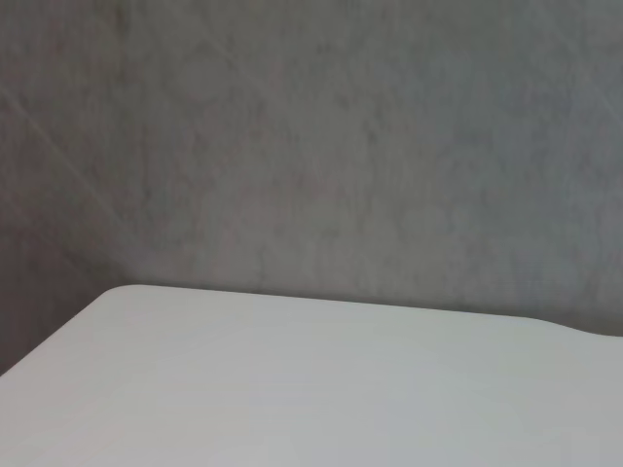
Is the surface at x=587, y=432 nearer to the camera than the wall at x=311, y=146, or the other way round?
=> surface at x=587, y=432
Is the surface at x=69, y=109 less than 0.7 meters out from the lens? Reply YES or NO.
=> YES
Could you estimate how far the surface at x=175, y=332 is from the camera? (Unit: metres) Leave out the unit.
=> 0.480
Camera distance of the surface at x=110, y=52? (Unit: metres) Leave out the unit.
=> 0.513
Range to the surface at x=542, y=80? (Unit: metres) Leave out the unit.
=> 0.474
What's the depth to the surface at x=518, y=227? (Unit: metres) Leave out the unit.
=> 0.517
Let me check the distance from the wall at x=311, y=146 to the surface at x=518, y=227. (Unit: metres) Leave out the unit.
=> 0.192
